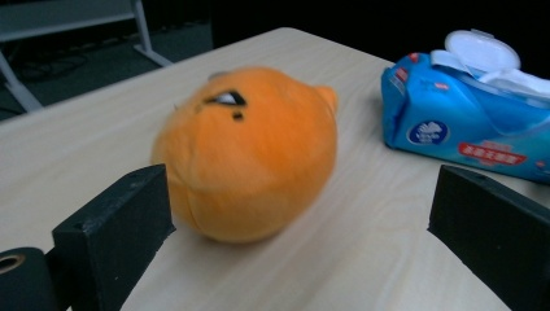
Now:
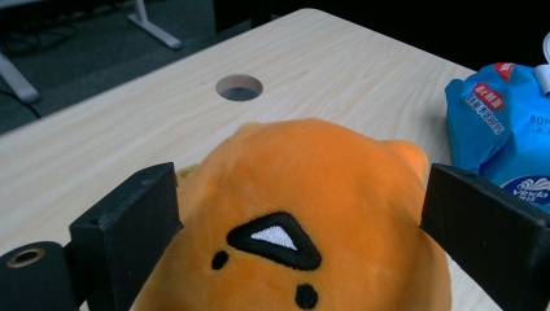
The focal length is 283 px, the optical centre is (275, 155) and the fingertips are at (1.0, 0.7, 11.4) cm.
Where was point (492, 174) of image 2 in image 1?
[401, 123]
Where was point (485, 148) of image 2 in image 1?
[395, 105]
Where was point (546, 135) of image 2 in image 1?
[430, 91]
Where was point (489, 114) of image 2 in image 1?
[401, 85]
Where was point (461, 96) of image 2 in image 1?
[388, 78]
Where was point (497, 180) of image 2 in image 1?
[404, 127]
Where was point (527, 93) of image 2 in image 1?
[421, 67]
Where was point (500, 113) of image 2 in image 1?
[405, 82]
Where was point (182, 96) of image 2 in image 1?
[180, 82]
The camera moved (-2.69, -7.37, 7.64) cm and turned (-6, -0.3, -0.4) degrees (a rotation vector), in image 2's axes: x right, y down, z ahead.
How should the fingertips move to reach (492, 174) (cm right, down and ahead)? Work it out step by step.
Same point in image 1: (401, 123)
Lens distortion: small
Without the rotation = (401, 123) rotated by (6, 0.3, 0.4) degrees = (405, 93)
Disparity in x = 405 - 492 = -87 px
Pixels from centre = 405 - 275 = 130 px
Depth = (focal length × move right - pixels from centre × move ahead) / disparity = (283 × (-2.69) - 130 × 7.64) / (-87) = (-761.27 - 993.2) / (-87) = -1754.47 / (-87) = 20.2 cm
Right of the camera ≈ 15.7 cm
Down from the camera ≈ 1.3 cm
Offset = (right, down, depth) - fingertips = (15.7, 1.3, 20.2) - (1.0, 0.7, 11.4) = (14.7, 0.6, 8.8) cm
If I closed now, would that point be between the fingertips? no
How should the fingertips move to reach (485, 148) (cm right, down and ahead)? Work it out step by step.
Same point in image 1: (395, 105)
Lens distortion: small
Without the rotation = (395, 105) rotated by (6, 0.3, 0.4) degrees = (400, 74)
Disparity in x = 400 - 485 = -85 px
Pixels from centre = 400 - 275 = 125 px
Depth = (focal length × move right - pixels from centre × move ahead) / disparity = (283 × (-2.69) - 125 × 7.64) / (-85) = (-761.27 - 955) / (-85) = -1716.27 / (-85) = 20.2 cm
Right of the camera ≈ 15.2 cm
Down from the camera ≈ -0.5 cm
Offset = (right, down, depth) - fingertips = (15.2, -0.5, 20.2) - (1.0, 0.7, 11.4) = (14.2, -1.2, 8.8) cm
If I closed now, would that point be between the fingertips? no
